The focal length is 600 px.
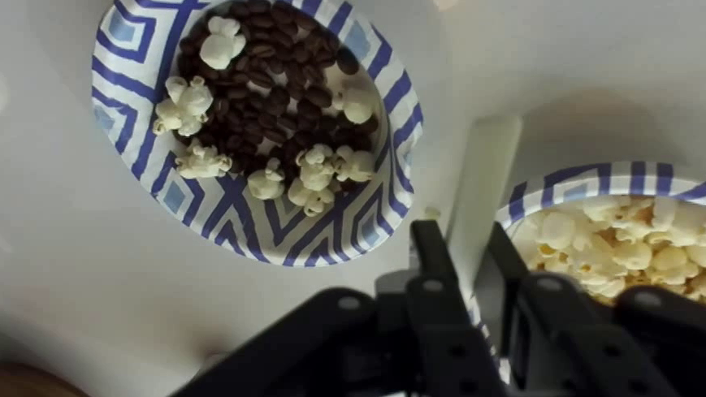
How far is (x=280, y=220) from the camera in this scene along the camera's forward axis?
12.10 inches

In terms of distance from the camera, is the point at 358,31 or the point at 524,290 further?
the point at 358,31

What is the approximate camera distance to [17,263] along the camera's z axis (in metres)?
0.460

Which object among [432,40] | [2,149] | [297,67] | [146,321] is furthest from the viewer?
[146,321]

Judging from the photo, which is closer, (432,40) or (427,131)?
(432,40)

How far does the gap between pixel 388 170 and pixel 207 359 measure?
0.266 m

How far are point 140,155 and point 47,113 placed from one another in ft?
0.278

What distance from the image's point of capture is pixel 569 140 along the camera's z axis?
257 millimetres

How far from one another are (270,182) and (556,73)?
0.469ft

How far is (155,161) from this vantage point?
11.65 inches

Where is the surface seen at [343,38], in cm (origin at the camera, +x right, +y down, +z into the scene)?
(-0.4, -5.9, 21.8)

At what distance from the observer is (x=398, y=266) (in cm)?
33.1

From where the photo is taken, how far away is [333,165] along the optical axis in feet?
0.928

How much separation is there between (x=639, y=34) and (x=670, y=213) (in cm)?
7.4

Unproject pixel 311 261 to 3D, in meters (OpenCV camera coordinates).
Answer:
(-0.020, 0.031, 0.295)

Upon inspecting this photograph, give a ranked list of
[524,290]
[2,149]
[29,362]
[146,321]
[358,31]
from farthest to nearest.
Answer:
[29,362] → [146,321] → [2,149] → [358,31] → [524,290]

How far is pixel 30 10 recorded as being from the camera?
29.2 cm

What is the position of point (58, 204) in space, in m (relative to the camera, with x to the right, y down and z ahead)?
(-0.194, 0.004, 0.392)

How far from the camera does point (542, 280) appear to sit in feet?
0.426

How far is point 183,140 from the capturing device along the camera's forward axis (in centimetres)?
30.0

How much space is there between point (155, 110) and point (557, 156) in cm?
19.0

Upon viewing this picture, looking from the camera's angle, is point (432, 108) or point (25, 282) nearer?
point (432, 108)

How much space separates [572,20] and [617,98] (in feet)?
0.127
